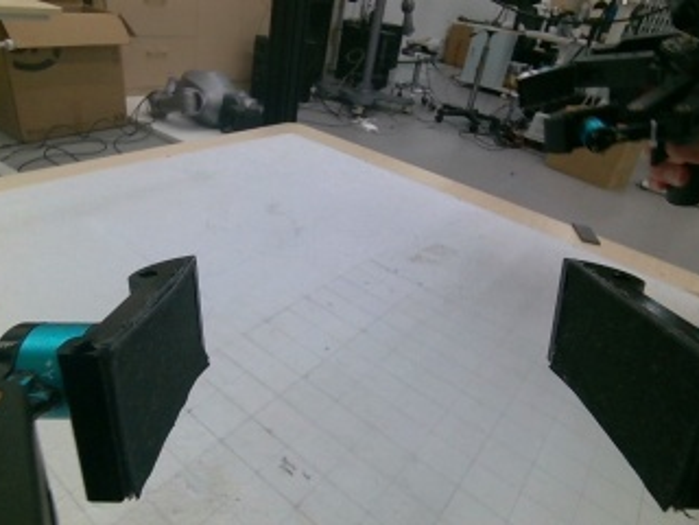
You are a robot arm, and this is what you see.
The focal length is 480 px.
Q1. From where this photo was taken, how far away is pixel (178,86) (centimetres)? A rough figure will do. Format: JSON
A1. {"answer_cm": 248}

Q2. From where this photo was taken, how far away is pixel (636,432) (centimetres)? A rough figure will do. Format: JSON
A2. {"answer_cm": 8}

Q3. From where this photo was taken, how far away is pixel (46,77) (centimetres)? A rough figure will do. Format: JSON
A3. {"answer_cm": 199}

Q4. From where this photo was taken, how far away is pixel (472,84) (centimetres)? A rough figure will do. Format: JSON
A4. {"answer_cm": 367}

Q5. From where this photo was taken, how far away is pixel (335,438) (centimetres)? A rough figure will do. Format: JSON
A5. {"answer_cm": 23}

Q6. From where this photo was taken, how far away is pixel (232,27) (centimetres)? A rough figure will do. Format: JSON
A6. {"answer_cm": 294}

